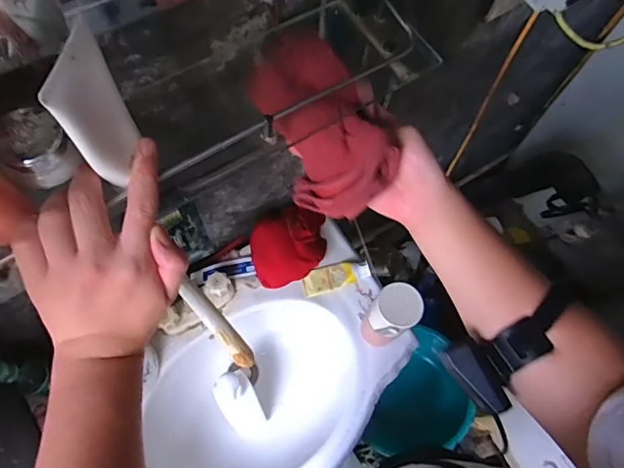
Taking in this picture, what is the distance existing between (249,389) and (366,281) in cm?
27.4

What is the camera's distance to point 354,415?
2.486ft

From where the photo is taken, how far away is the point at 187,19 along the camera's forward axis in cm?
41.2

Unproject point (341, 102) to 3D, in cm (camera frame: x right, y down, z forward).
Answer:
(2.8, -12.4, 43.4)

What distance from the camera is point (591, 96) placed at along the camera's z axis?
1204 mm

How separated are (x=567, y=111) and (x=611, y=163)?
7.45 inches

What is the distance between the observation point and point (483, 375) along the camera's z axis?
41.1 cm

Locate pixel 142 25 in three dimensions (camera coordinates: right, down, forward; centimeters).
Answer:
(-14.3, -17.6, 39.0)

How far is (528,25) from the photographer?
691 millimetres

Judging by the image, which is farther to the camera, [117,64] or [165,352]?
[165,352]

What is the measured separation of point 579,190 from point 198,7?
35.10 inches

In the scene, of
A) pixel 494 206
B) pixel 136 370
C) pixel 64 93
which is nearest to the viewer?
pixel 64 93

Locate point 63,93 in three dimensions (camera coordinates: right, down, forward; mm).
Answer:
(-138, -78, 257)

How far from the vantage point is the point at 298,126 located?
42.8 cm

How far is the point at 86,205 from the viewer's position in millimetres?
326

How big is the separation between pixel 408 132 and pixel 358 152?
0.057 meters

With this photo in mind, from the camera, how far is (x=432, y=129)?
1046 millimetres

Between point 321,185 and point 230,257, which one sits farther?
point 230,257

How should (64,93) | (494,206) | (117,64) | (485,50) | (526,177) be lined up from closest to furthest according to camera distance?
(64,93), (117,64), (485,50), (526,177), (494,206)

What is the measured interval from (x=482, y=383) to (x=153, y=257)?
30.1 cm

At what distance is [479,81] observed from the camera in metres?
0.877

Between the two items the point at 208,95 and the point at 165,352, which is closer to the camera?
the point at 208,95

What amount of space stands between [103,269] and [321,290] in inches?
20.85
